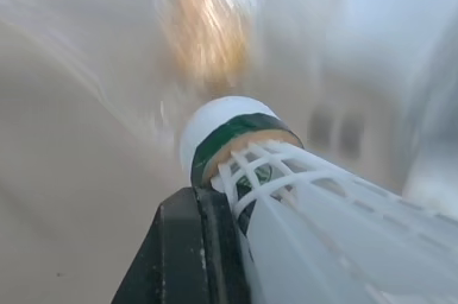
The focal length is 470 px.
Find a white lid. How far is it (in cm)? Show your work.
Pixel: (219, 111)
Endpoints: (179, 150), (256, 100)
Size in pixels = √((256 − 179)² + (150 − 100)²) = 92 px
Real size ≈ 2.1 cm
Depth = focal length × real size ÷ size in pixels = 470 × 2.1 ÷ 92 = 10.7 cm
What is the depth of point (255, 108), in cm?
10.5
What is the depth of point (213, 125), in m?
0.101
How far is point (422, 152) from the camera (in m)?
0.398
